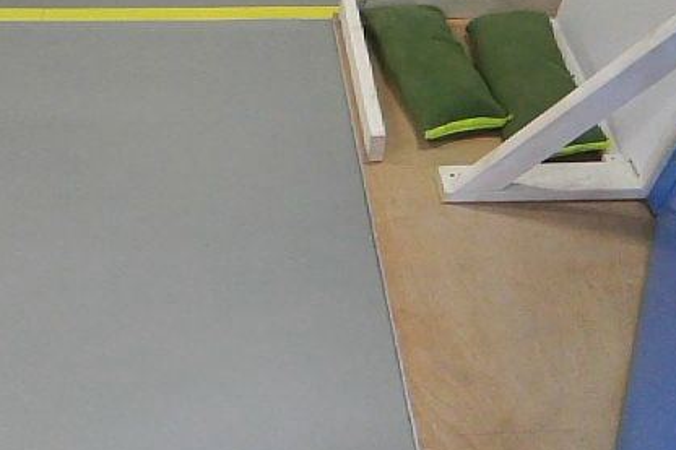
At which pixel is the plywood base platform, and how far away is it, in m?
(515, 325), 1.492 m
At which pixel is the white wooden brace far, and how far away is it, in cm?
(525, 177), 166.6 cm
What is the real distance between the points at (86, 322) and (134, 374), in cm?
14.8
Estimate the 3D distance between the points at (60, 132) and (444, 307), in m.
0.940
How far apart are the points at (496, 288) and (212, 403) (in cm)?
59.5
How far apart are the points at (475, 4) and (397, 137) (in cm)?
52.6
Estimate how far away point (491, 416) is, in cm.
137.5
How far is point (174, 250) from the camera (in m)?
1.631
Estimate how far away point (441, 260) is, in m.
1.577
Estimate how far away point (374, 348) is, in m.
1.476
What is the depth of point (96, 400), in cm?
141.1
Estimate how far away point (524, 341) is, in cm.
147.0
